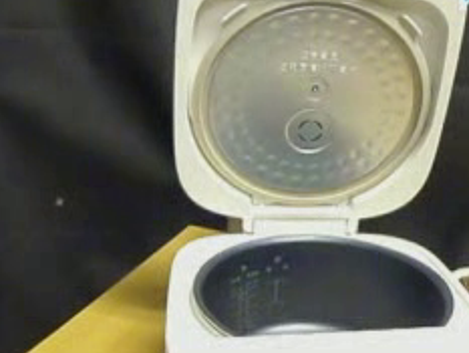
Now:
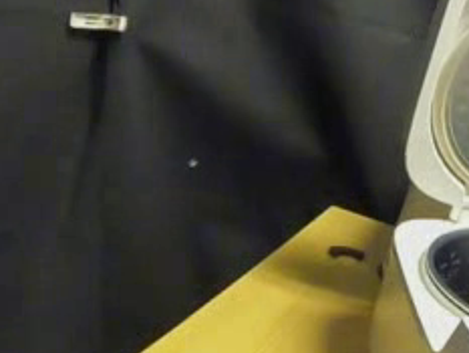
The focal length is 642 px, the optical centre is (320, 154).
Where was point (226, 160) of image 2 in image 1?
[89, 194]
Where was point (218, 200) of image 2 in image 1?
[89, 233]
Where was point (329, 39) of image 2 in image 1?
[156, 62]
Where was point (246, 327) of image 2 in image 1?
out of view
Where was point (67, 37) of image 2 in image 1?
out of view
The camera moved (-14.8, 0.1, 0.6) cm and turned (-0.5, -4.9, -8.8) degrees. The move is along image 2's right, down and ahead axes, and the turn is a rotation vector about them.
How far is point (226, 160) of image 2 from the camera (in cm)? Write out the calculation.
In image 1: (89, 194)
Lens distortion: too large to triangulate
Depth by eye ≈ 101.3 cm
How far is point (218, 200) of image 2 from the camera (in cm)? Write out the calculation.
In image 1: (89, 233)
Lens distortion: too large to triangulate
Depth by eye ≈ 103.4 cm
